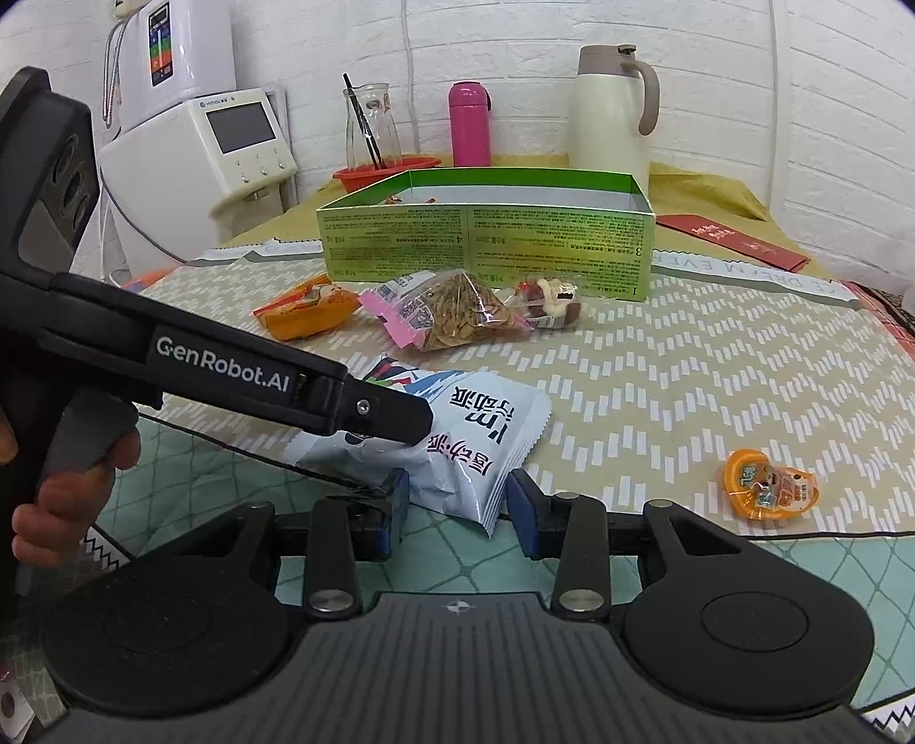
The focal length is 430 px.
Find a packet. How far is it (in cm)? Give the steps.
Location: (430, 311)
Endpoints: (436, 272), (452, 347)
Size in pixels = sqrt((452 - 436)**2 + (347 - 272)**2) = 77 px
Real size ~ 4.7 cm
Depth = focal length * real size / size in pixels = 430 * 4.7 / 77 = 26.2 cm
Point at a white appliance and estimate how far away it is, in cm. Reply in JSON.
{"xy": [198, 174], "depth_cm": 61.8}
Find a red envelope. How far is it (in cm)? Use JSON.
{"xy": [786, 259], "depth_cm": 38.1}
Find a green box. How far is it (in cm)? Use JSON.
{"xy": [503, 225], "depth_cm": 30.3}
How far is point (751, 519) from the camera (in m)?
0.141
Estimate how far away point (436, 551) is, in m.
0.150
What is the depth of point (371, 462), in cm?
17.1
